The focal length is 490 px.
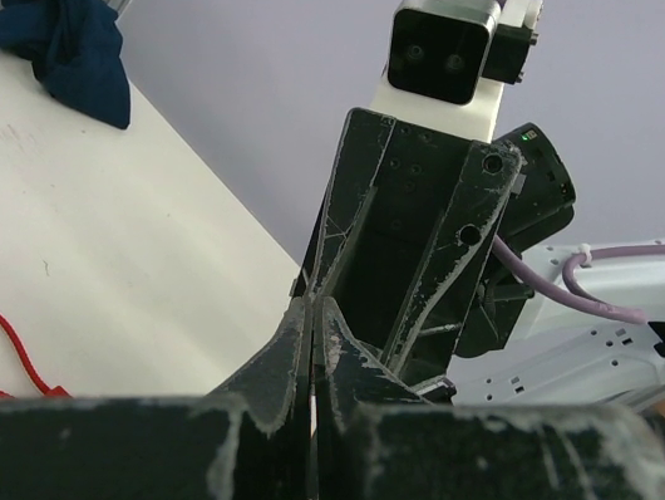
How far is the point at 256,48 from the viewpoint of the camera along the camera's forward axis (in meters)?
0.752

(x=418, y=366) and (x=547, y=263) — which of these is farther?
(x=547, y=263)

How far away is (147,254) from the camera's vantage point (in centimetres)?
54.3

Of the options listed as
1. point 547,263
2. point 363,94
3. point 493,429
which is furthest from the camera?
point 363,94

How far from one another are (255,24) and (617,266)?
61.5cm

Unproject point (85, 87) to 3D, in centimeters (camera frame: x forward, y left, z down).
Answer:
(59.1, 30.5, -20.1)

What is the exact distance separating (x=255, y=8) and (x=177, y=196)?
31.9cm

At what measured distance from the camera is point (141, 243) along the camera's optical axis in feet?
1.796

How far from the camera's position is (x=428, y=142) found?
20.0 centimetres

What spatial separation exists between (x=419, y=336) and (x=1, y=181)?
44.8 cm

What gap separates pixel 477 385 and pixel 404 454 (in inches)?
20.22

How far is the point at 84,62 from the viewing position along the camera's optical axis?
57.9 cm

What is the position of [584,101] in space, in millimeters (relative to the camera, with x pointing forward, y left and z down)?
(652, -335, -198)

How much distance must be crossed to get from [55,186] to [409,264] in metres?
0.453

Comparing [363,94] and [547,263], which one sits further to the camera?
[363,94]

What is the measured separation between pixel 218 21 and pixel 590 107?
1.830ft

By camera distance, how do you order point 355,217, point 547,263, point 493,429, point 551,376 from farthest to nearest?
point 551,376 → point 547,263 → point 355,217 → point 493,429

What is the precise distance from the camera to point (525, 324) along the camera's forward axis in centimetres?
34.9

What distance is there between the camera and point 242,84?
776 millimetres

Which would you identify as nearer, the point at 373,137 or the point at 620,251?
the point at 373,137

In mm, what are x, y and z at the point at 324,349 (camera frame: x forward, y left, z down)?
(102, 2, 21)

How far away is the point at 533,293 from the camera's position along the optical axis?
0.334 m

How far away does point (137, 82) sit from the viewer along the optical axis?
826 mm
